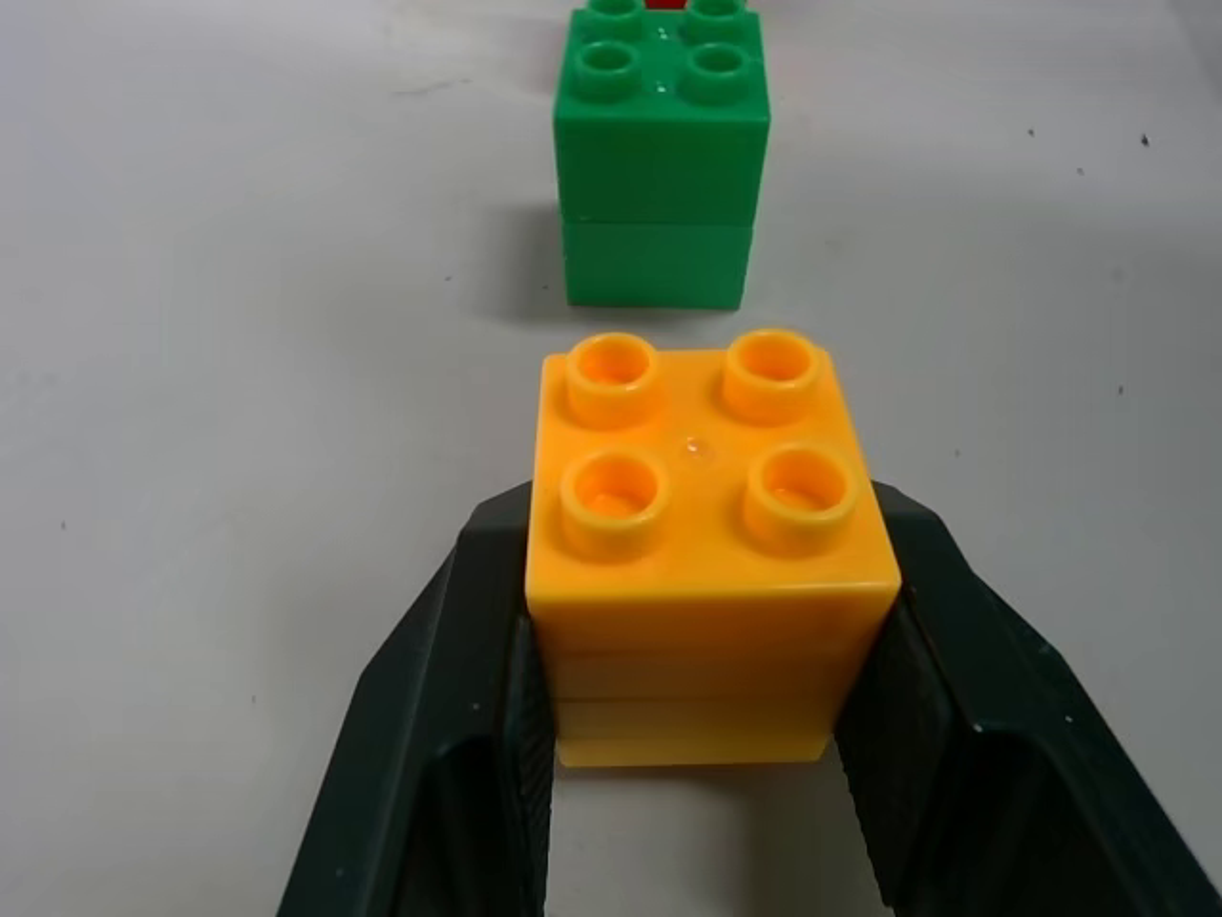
* **the yellow-orange cube at pixel (713, 554) or the green cube at pixel (663, 153) in front:** The yellow-orange cube
* **the yellow-orange cube at pixel (713, 554) est. width:** 3 centimeters
* **Euclidean distance the yellow-orange cube at pixel (713, 554) to the green cube at pixel (663, 153):** 7 centimeters
